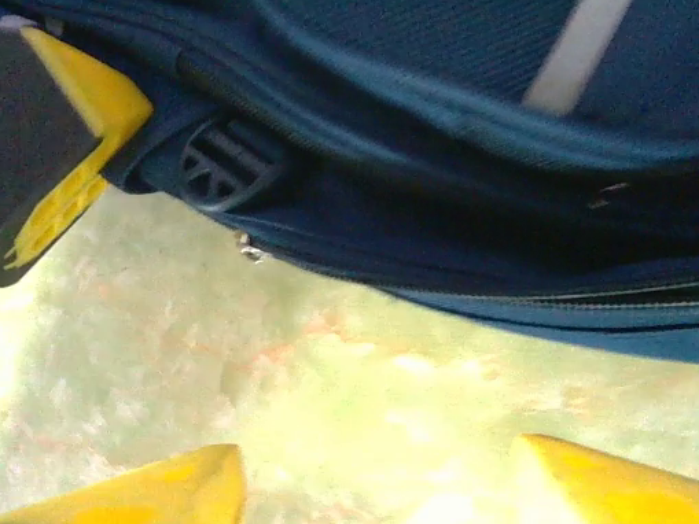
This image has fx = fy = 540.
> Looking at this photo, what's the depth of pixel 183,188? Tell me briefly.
16.0 centimeters from the camera.
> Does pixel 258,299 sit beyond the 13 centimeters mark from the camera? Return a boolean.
true
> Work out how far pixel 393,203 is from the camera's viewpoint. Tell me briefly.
I'd say 14.8 centimeters.
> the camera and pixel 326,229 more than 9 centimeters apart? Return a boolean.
true
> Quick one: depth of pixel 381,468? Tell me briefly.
Pixel 381,468 sits about 20.7 centimeters away.
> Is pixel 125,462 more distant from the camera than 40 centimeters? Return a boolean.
false
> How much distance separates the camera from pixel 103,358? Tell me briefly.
Close to 27.6 centimeters.
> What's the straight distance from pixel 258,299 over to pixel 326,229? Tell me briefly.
About 9.8 centimeters.
